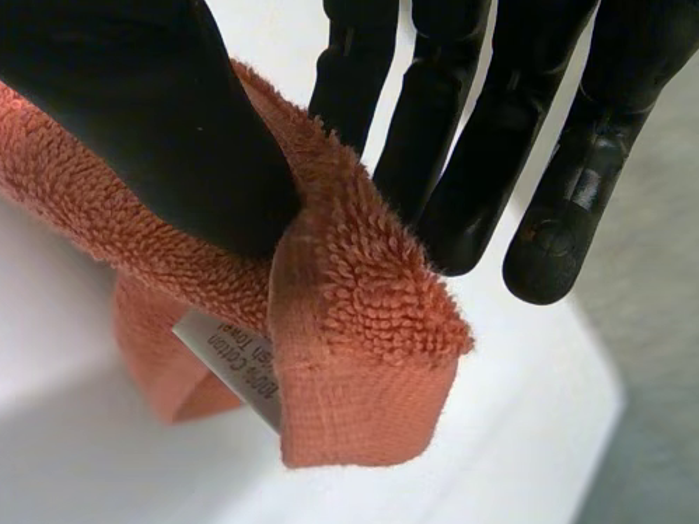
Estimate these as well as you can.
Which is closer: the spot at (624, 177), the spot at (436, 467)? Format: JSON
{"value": "spot at (436, 467)"}
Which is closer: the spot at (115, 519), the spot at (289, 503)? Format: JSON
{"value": "spot at (115, 519)"}
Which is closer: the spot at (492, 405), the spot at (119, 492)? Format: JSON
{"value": "spot at (119, 492)"}
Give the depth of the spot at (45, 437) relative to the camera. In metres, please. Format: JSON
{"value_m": 0.27}
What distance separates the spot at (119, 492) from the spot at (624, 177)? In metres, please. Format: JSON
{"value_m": 0.63}
